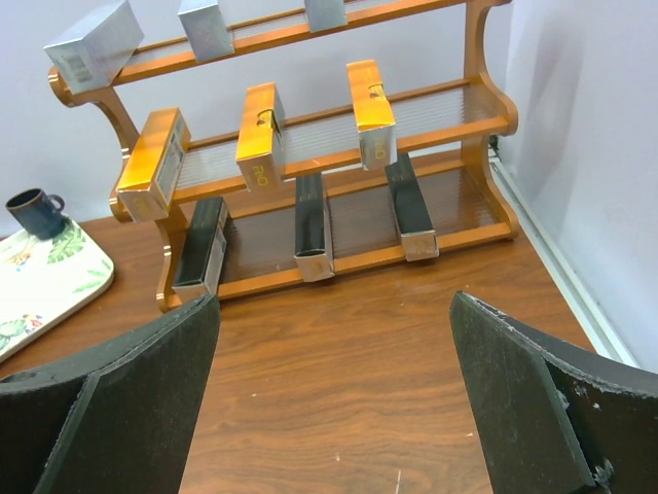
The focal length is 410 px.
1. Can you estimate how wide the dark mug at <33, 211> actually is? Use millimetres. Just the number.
96
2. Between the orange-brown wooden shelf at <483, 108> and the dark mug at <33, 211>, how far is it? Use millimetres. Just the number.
763
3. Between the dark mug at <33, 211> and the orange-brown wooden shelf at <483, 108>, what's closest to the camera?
orange-brown wooden shelf
